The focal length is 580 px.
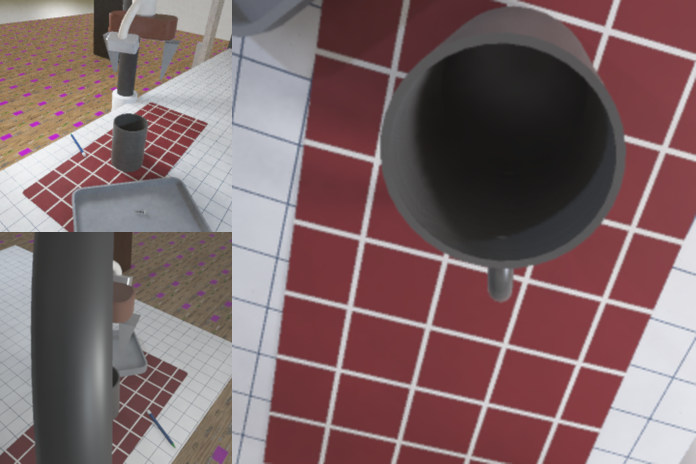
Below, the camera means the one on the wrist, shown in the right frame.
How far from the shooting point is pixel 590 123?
252mm

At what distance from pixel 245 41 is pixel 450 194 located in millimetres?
140

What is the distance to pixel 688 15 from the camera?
0.260 metres

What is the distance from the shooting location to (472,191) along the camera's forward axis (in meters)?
0.249

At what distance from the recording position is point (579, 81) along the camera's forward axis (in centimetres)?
27.6

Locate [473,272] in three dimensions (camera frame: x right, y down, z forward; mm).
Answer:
(6, 23, 332)

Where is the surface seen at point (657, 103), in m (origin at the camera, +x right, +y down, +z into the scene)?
(0.097, -0.065, 0.279)

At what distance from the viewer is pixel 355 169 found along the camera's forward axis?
0.314m

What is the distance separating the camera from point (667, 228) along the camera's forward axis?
0.307m

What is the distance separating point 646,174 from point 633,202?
0.017 m

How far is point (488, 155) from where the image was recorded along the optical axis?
0.975 ft

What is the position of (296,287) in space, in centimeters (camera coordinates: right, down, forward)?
(-9.7, 3.2, 35.0)

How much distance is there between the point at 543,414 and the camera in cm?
37.1

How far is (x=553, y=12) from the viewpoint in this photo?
26.7 cm
